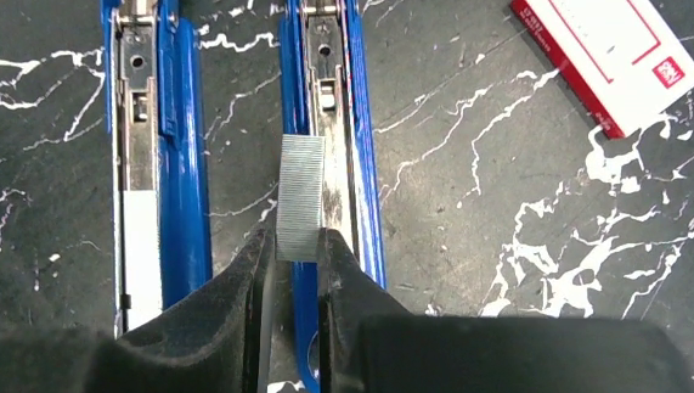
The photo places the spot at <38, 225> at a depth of 20 cm.
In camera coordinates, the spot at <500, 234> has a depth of 21 cm.
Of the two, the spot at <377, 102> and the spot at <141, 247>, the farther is the spot at <377, 102>.
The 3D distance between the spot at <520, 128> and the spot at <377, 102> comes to 6 cm.
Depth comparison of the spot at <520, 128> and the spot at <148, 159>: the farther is the spot at <520, 128>.
